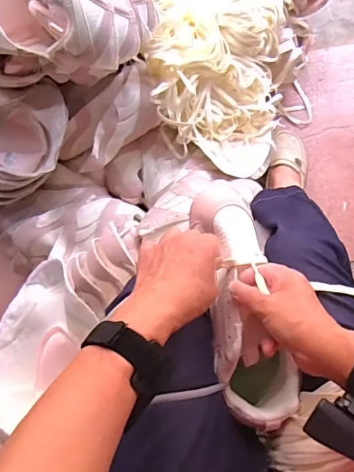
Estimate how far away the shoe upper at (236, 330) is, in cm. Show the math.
Endpoints: (218, 179), (269, 431)
Real span ≈ 26.6 cm
Span in pixels = √((269 - 218)² + (431 - 179)²) = 257 px
Focal length ≈ 440 px
Depth = focal length × real span / span in pixels = 440 × 26.6 / 257 = 45.5 cm
